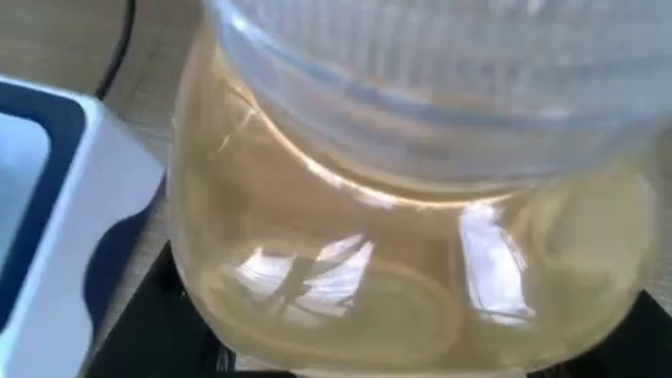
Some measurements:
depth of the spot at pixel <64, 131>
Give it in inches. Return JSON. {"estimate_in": 6.5}
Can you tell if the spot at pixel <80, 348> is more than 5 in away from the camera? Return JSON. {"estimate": true}
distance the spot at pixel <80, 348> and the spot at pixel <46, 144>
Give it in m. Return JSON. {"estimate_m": 0.082}
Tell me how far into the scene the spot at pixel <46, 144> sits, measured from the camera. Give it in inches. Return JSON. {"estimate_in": 6.4}
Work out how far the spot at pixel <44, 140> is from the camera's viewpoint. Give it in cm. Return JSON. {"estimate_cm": 16.3}
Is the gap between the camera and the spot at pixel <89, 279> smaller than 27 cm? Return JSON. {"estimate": true}
